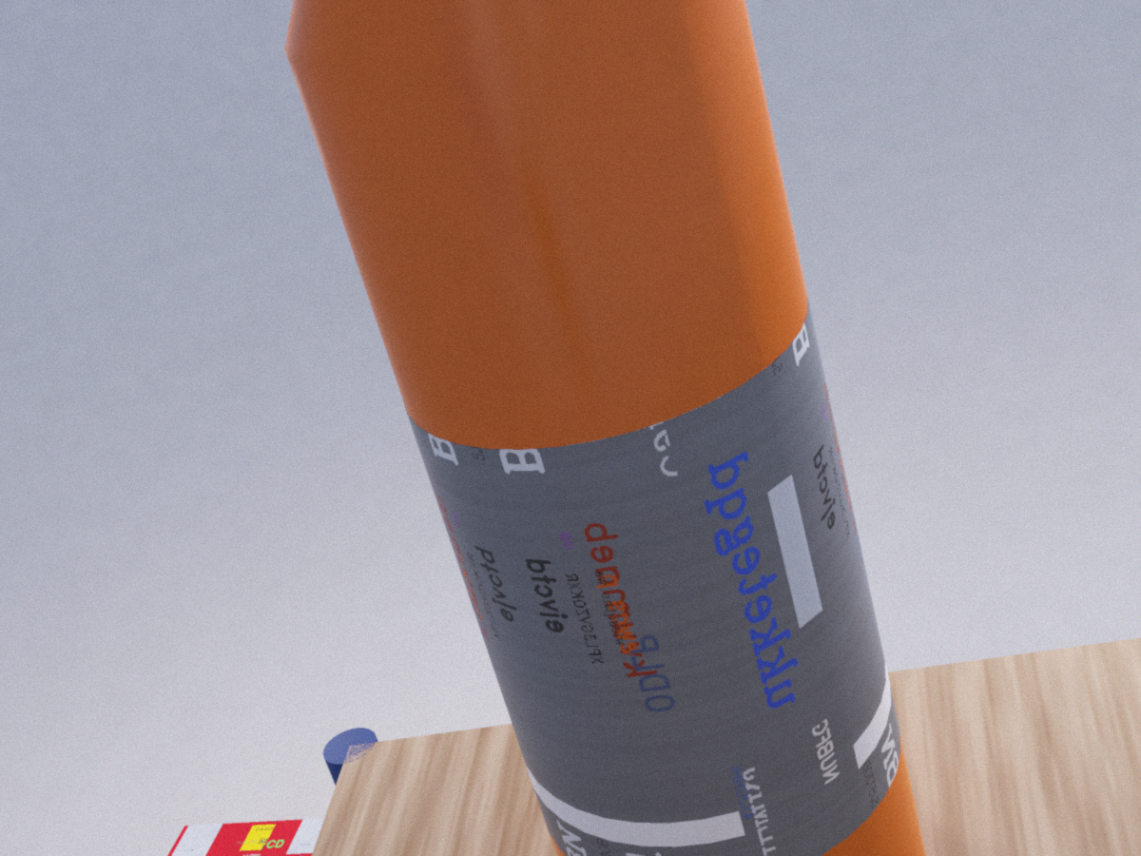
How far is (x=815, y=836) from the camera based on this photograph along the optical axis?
0.38 m

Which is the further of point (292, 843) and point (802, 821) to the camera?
point (292, 843)

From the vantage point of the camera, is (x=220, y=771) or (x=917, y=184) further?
(x=917, y=184)

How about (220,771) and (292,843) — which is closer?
(292,843)

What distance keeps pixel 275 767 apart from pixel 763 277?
840mm

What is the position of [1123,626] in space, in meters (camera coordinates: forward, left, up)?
(1.010, -0.323, -0.116)

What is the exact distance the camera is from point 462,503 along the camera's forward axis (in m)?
0.35

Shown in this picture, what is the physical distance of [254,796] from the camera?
1081 mm

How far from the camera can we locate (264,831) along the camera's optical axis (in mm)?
954

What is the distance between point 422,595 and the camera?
124.1cm

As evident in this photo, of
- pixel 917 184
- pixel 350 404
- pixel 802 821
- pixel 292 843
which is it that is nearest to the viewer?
pixel 802 821

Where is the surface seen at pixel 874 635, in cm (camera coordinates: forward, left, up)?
(38.7, -6.8, -4.7)

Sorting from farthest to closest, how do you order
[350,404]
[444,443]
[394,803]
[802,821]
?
[350,404]
[394,803]
[802,821]
[444,443]

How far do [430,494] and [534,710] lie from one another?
1.01m

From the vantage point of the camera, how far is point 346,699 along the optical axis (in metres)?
1.15

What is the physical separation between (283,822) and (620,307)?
2.311 ft

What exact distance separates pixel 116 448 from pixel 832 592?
1340 millimetres

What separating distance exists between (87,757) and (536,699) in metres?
0.87

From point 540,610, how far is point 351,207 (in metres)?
0.09

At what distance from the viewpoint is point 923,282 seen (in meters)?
1.49

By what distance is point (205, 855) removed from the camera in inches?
37.34

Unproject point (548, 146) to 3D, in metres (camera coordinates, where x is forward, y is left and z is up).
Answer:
(0.301, 0.004, 0.049)

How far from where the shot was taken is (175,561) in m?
1.39
